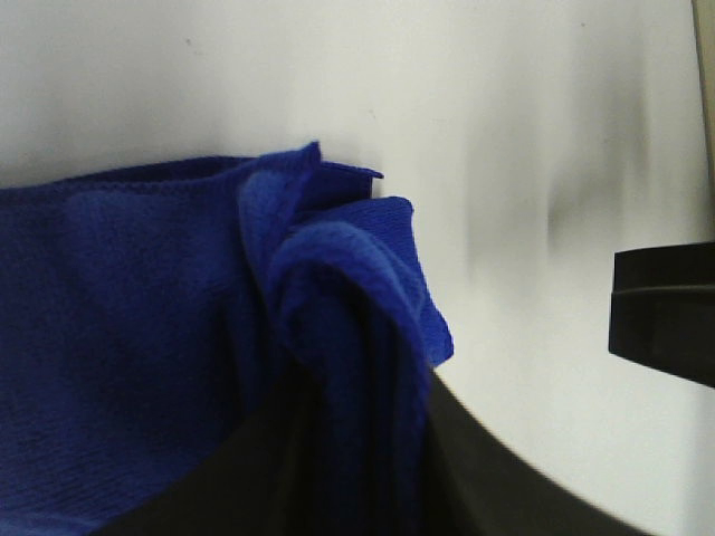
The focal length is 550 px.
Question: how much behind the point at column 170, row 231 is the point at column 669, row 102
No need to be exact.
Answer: 20 centimeters

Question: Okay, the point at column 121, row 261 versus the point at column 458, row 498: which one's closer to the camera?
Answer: the point at column 458, row 498

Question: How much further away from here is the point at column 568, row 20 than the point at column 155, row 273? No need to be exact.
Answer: 15 centimeters

